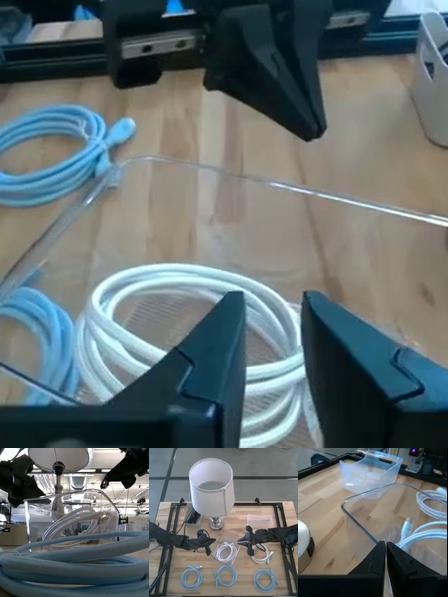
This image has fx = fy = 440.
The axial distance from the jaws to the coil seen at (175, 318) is 0.185 m.
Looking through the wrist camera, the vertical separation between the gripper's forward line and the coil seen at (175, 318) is 0.109 m down.
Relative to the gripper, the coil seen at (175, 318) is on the left.
